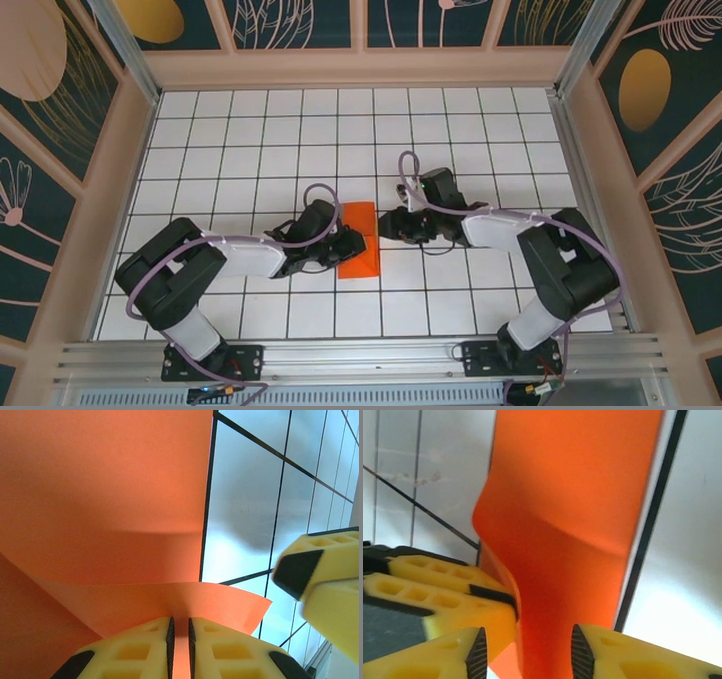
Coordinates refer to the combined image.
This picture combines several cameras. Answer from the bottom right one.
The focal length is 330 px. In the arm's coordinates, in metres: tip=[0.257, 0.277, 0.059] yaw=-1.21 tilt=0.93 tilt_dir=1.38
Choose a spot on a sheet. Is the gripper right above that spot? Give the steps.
Sheet: at (589, 445)
Spot straight below the gripper: (626, 607)
Gap right in the image ≈ -0.014 m
Gap up in the image ≈ 0.064 m
Image right, in the arm's axes = (cos(yaw), sin(yaw)) = (cos(-1.21), sin(-1.21)) = (0.353, -0.936)
Image up, in the arm's axes = (-sin(yaw), cos(yaw)) = (0.936, 0.353)
Move = gap right × image right + gap up × image up = -0.014 × (0.353, -0.936) + 0.064 × (0.936, 0.353) = (0.055, 0.036) m
Target = tip + move = (0.257, 0.277) + (0.055, 0.036) = (0.312, 0.313) m
Distance to move = √(0.055² + 0.036²) = 0.066 m
Lined up (within 0.02 m)? 0.066 ≥ 0.02, so no
